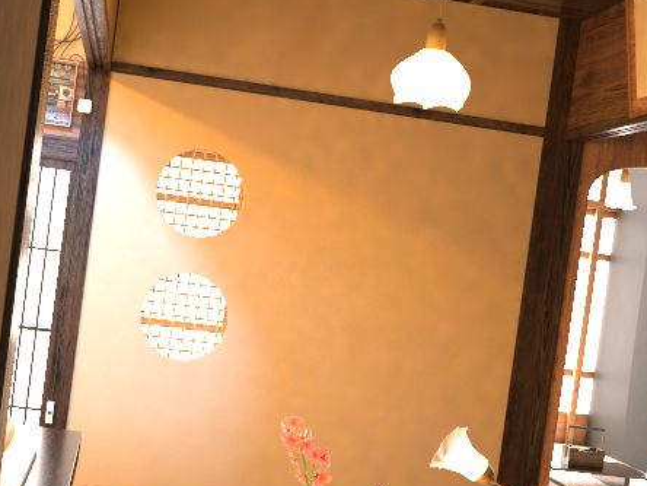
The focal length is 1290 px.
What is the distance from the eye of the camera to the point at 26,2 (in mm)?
1953

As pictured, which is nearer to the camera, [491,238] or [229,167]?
[491,238]

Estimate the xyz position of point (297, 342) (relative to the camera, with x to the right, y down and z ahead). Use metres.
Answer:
(-0.12, 0.48, 6.29)

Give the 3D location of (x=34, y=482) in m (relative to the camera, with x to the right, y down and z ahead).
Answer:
(-0.80, 0.66, 3.53)

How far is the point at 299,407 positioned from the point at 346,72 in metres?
1.65

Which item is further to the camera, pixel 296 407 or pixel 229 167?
pixel 229 167

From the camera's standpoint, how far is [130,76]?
616 cm

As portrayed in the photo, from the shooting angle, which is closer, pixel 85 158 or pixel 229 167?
pixel 85 158

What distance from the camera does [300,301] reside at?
629cm

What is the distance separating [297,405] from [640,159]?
212 cm

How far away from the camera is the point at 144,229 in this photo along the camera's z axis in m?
6.17

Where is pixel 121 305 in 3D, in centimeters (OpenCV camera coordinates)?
(-96, 30, 616)

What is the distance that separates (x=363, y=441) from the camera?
6.34 m

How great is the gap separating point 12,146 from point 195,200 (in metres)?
8.43

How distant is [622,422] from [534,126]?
4423mm

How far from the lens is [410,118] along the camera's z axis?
6.36 metres

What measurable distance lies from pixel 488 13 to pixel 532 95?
456mm

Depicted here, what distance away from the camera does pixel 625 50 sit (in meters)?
5.83

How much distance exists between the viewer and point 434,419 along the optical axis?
639cm

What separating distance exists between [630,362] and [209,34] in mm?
5338

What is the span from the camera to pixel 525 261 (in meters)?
6.46
